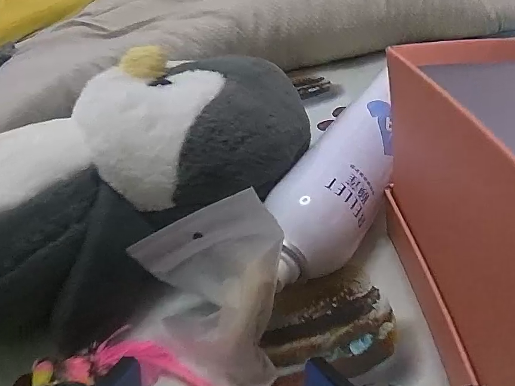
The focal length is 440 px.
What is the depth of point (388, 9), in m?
0.435
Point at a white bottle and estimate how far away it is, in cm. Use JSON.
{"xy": [340, 190], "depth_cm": 22.9}
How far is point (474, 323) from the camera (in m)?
0.153
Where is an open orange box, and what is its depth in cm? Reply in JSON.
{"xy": [514, 226], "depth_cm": 11.2}
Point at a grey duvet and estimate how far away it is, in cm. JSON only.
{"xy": [275, 5], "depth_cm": 43.7}
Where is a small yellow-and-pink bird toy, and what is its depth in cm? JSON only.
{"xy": [77, 369], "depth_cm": 21.4}
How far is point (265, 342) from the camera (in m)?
0.230
